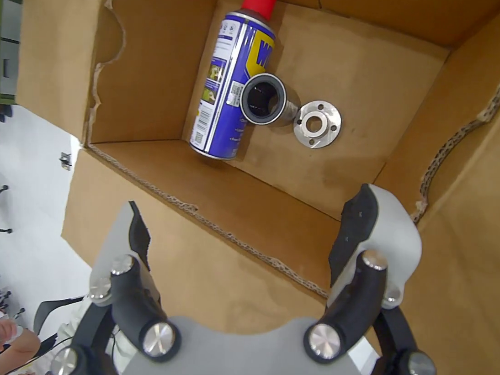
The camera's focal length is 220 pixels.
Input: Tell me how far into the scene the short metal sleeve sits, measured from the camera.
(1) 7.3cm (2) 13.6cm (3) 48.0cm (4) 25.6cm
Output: 4
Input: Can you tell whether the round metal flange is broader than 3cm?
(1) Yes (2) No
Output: 1
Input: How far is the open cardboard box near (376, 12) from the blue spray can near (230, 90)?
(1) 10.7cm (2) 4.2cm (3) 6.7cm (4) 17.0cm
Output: 4
